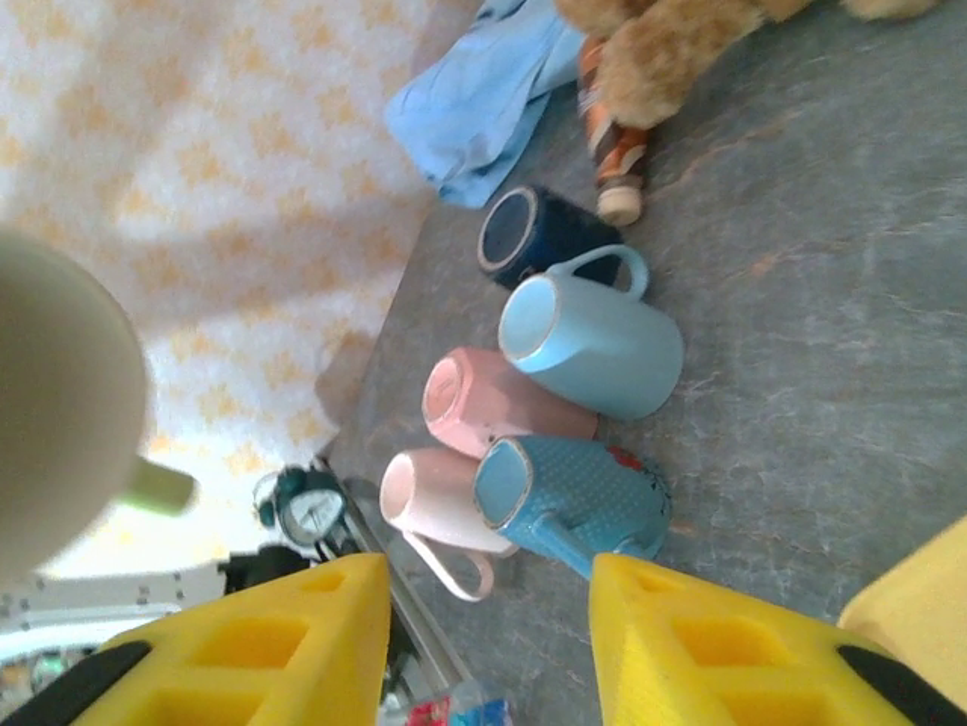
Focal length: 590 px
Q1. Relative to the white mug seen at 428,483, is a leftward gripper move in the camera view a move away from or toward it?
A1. Toward.

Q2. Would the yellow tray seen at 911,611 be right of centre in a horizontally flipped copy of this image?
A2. No.

